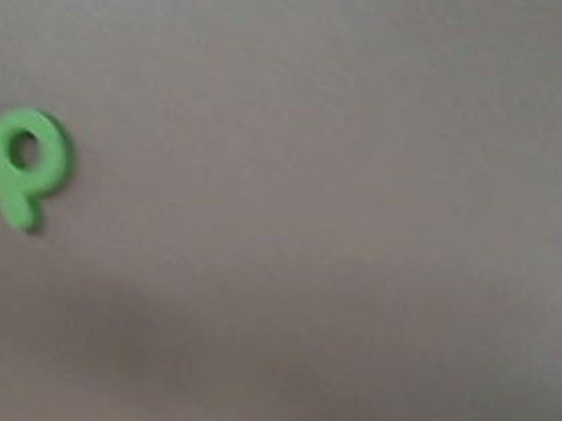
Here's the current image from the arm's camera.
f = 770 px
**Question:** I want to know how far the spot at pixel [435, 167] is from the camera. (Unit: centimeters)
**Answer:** About 22.3 centimeters

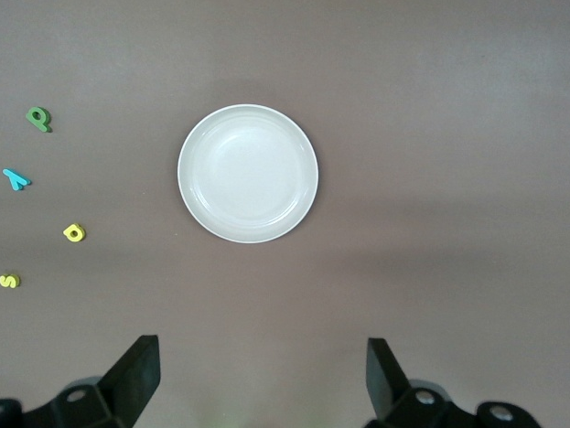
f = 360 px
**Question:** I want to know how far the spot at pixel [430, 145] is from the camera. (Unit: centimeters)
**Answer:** About 51.9 centimeters

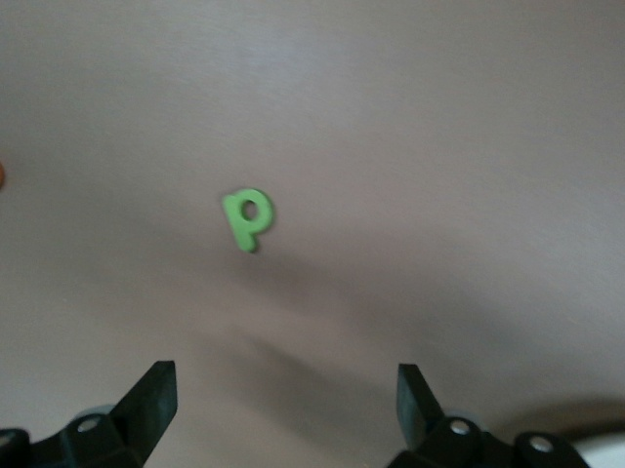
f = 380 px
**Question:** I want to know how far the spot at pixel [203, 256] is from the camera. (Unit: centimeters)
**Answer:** About 22.2 centimeters

